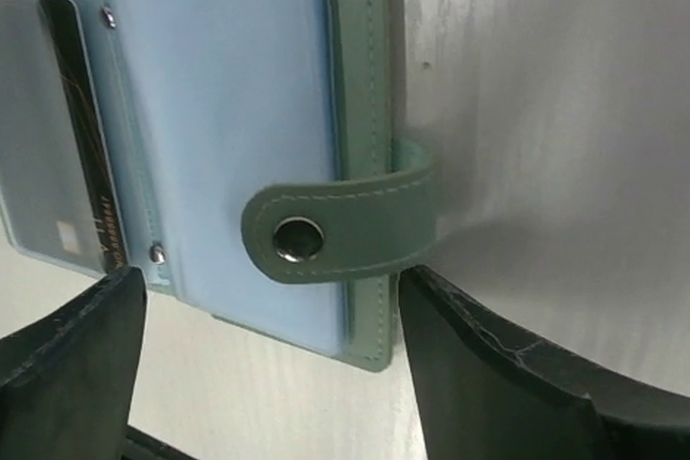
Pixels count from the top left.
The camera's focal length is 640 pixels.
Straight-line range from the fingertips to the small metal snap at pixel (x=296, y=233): 3.0 centimetres.
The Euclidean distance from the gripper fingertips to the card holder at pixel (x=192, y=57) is 5.4 centimetres.
